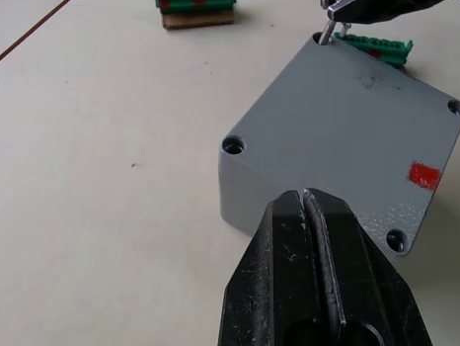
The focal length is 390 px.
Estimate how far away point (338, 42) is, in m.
0.168
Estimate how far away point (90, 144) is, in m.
0.193
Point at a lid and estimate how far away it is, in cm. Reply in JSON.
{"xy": [345, 132], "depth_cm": 14.6}
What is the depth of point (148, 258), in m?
0.168
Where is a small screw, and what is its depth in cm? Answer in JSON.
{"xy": [328, 31], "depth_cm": 16.3}
